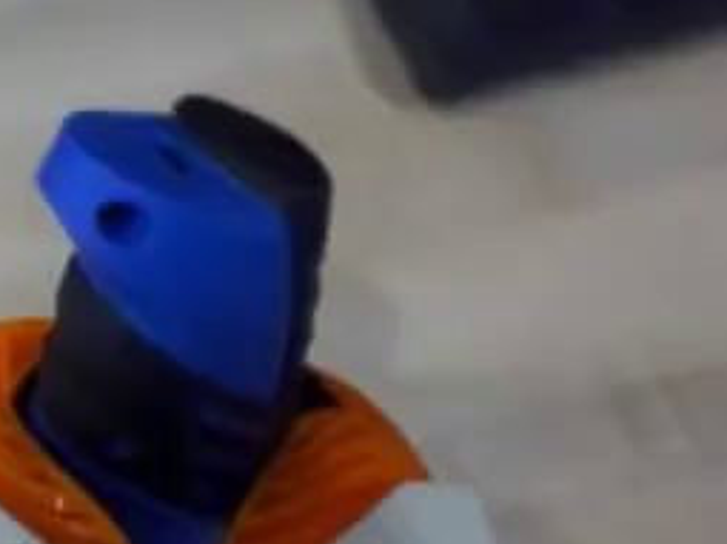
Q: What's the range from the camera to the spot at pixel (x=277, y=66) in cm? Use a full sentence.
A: In this image, the depth of the spot at pixel (x=277, y=66) is roughly 42.0cm.
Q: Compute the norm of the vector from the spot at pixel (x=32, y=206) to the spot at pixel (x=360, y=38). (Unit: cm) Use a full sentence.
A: The vector from the spot at pixel (x=32, y=206) to the spot at pixel (x=360, y=38) has a length of 14.7cm.
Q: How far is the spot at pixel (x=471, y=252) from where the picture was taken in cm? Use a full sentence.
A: The camera sees the spot at pixel (x=471, y=252) at a depth of 41.3cm.
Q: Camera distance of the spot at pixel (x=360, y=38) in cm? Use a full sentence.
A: The spot at pixel (x=360, y=38) sits 42.8cm from the camera.
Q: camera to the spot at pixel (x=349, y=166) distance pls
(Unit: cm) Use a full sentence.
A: Relative to the camera, the spot at pixel (x=349, y=166) sits at a depth of 41.4cm.
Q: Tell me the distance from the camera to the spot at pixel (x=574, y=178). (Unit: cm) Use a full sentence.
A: Measured from the camera, the spot at pixel (x=574, y=178) is 42.8cm away.
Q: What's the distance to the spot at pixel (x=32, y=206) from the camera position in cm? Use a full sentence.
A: Judging by eye, the spot at pixel (x=32, y=206) is 38.8cm from the camera.
